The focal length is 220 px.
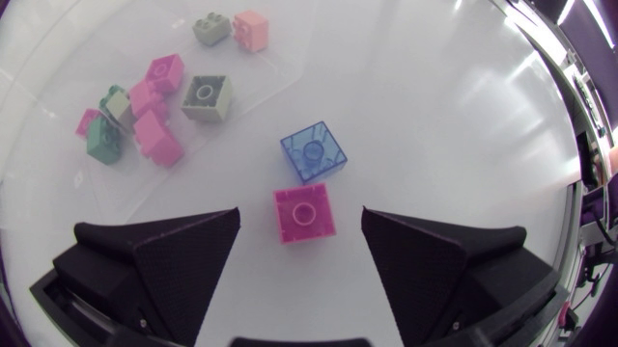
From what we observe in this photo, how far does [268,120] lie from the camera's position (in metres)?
0.17

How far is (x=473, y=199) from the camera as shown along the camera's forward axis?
0.475ft

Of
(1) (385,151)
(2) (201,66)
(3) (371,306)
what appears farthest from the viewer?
(2) (201,66)

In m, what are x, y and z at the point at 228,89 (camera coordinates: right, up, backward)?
(-0.056, 0.053, -0.158)

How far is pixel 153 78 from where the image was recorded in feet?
0.51

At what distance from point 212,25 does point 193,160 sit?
0.14 metres

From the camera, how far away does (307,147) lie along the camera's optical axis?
137 millimetres

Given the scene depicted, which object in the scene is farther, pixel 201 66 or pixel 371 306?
pixel 201 66

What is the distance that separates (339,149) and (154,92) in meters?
0.15

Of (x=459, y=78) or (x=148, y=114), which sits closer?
(x=148, y=114)

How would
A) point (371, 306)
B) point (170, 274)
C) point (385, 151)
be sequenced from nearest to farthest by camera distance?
1. point (170, 274)
2. point (371, 306)
3. point (385, 151)

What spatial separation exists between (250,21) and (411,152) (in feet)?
0.58

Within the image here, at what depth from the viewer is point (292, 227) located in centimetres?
12.1

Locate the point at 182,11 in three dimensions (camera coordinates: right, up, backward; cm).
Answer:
(-17.4, 21.7, -23.6)

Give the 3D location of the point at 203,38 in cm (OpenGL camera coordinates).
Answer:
(-10.2, 12.6, -19.0)

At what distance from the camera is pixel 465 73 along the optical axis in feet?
0.65

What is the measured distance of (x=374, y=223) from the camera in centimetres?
9.4

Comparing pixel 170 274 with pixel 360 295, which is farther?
pixel 360 295

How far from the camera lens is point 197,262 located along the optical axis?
0.07 m

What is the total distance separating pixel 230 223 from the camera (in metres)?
0.09

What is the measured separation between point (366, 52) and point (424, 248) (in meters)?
0.20

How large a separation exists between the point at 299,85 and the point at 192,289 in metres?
0.17

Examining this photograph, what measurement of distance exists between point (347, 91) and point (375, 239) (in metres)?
0.13
